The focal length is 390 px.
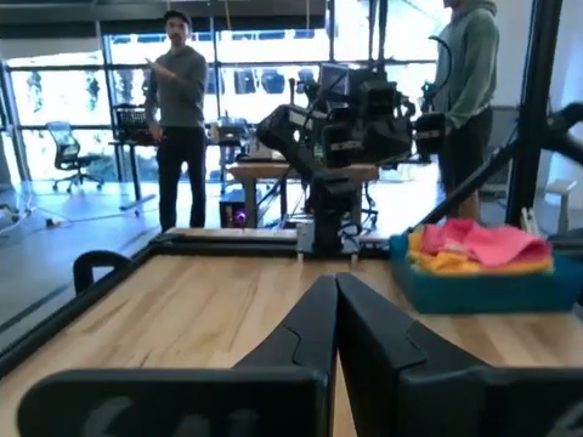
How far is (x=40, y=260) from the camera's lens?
10.178ft

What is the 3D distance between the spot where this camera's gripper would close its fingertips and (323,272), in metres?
0.623

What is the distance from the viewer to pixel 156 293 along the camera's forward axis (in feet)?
2.148

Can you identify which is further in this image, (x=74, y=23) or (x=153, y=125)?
(x=74, y=23)

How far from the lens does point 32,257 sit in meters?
3.136

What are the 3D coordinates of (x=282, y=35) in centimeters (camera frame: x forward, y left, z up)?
(415.5, 9.4, 192.7)

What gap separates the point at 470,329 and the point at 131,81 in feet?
15.168

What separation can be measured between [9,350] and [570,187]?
260.0cm

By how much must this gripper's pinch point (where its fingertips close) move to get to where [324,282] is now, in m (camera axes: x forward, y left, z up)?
(-0.010, 0.003, 0.004)

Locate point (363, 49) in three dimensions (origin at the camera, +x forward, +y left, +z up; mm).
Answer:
(3996, -737, 1723)

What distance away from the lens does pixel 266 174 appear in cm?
180.2

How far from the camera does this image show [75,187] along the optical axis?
15.852 ft

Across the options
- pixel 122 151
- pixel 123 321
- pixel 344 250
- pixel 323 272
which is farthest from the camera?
pixel 122 151

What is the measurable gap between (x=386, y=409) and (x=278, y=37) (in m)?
4.539

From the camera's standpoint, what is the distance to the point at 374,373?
0.227 ft

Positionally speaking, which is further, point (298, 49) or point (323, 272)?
point (298, 49)

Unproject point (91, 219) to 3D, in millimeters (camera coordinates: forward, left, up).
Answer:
(4051, 2052, -7)

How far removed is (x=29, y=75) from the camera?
4355mm

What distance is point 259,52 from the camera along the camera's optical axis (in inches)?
165.82

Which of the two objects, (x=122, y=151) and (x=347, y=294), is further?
(x=122, y=151)

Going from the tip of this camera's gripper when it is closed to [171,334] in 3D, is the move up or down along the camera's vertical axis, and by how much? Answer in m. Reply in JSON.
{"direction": "down", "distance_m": 0.138}

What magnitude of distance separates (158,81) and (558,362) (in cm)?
287.9

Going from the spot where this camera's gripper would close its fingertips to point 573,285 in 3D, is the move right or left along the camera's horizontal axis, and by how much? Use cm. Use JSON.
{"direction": "right", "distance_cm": 39.7}

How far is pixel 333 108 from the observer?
650 mm

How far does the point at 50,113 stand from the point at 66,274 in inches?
99.23

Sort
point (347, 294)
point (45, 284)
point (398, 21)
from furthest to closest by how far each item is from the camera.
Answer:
point (398, 21) → point (45, 284) → point (347, 294)

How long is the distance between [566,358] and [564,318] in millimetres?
110
